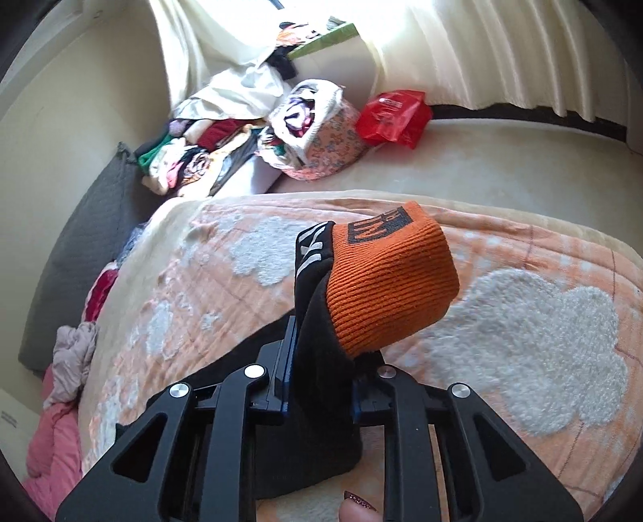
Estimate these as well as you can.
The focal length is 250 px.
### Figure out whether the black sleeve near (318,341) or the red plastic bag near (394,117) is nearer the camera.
The black sleeve is the nearer one.

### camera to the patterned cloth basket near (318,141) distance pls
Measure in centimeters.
Approximately 109.9 cm.

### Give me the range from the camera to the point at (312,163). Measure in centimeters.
About 116.7 cm from the camera.

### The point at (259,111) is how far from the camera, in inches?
Close to 51.8 in.

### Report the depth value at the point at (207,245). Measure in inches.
15.4 in or so.

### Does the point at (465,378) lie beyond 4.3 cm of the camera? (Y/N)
Y

